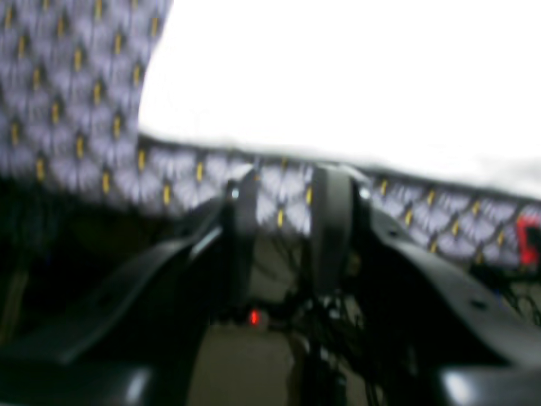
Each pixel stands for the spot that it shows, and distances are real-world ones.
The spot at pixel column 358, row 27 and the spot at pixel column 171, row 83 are 6.5 inches apart.
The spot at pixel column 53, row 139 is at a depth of 8.2 inches.
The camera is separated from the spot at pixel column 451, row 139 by 9.5 inches.
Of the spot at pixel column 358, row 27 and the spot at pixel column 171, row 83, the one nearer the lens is the spot at pixel column 171, row 83.
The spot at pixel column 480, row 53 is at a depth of 10.6 inches.
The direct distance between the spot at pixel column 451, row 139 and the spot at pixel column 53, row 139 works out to 11.5 inches.
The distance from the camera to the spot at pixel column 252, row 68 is 9.3 inches.
